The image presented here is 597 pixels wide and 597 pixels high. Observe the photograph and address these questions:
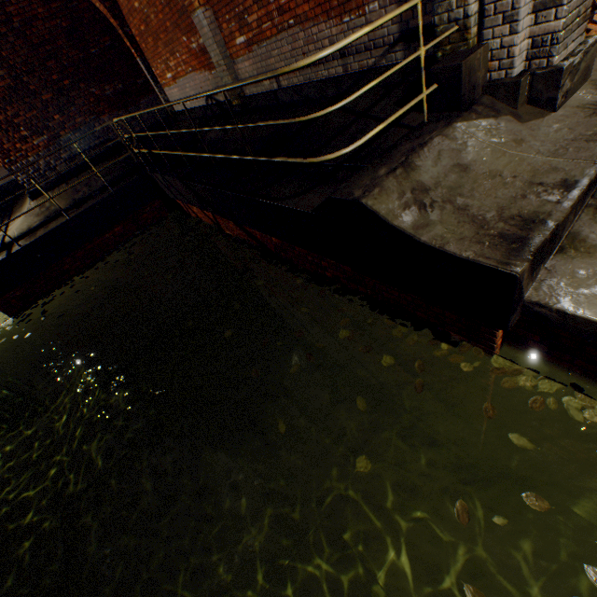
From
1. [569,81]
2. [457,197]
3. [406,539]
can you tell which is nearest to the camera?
[457,197]

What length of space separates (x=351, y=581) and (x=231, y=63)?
32.8 feet

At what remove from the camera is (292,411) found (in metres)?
7.28

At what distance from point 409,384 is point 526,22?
450 centimetres

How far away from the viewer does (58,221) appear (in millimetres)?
7758

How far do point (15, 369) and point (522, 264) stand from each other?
1795cm

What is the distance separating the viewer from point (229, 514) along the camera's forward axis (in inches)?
257

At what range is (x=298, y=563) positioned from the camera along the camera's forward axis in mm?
5402

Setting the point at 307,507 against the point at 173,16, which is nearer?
the point at 307,507

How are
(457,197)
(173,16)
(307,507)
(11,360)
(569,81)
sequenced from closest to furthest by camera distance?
(457,197)
(569,81)
(307,507)
(173,16)
(11,360)

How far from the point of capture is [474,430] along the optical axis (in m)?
4.18

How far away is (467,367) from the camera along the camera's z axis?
279cm

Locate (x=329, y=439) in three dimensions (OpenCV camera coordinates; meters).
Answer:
(0.68, 3.06, 6.47)

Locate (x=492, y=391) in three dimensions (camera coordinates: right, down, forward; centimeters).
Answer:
(223, 107, 344)

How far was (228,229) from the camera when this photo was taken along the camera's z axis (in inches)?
253

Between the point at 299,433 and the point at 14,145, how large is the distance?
10.6 m

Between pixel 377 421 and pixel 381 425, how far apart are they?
11 centimetres

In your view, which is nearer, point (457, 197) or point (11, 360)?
point (457, 197)

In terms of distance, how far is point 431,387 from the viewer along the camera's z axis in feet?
14.0

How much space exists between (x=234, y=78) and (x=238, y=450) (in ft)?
28.0

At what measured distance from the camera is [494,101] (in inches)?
127

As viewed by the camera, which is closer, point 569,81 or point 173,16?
point 569,81

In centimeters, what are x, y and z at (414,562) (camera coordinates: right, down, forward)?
(186, 423, 479)
